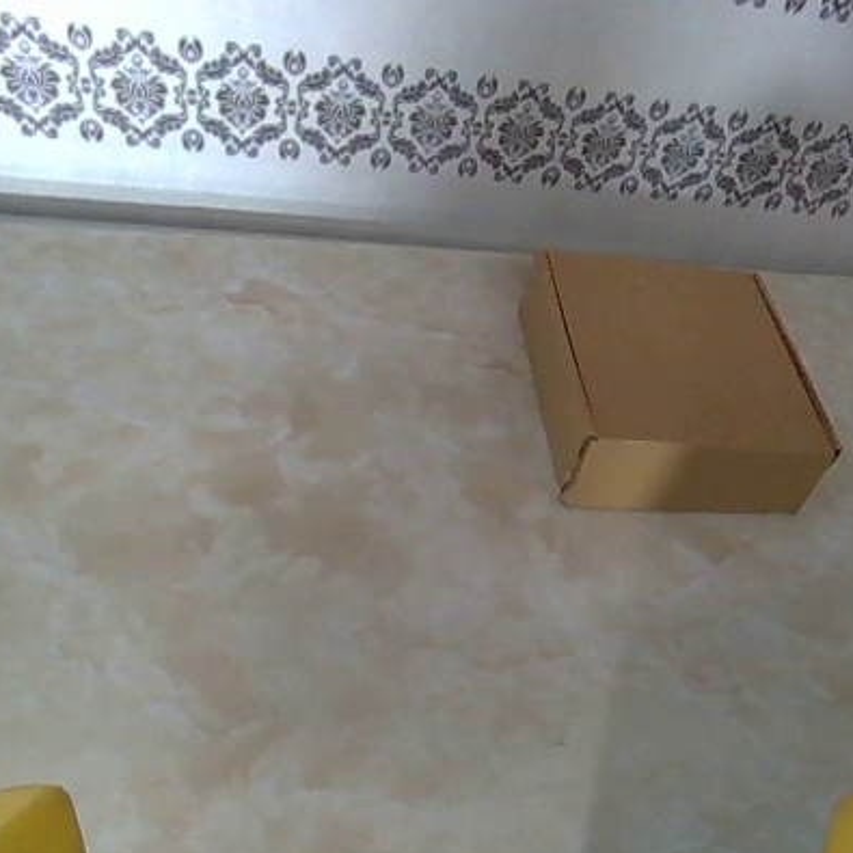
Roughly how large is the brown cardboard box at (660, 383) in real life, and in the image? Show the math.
Actual size ≈ 16.3 cm
Edges: (533, 378), (812, 390)
Size in pixels = √((812 − 533)² + (390 − 378)²) = 279 px
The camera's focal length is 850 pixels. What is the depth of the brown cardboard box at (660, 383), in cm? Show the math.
Depth = focal length × actual size ÷ size in pixels = 850 × 16.3 ÷ 279 = 49.7 cm
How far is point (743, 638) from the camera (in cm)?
44.6
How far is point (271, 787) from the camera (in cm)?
35.3
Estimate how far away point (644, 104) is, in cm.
55.7
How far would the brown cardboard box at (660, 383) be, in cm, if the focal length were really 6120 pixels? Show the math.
Depth = focal length × actual size ÷ size in pixels = 6120 × 16.3 ÷ 279 = 357.5 cm
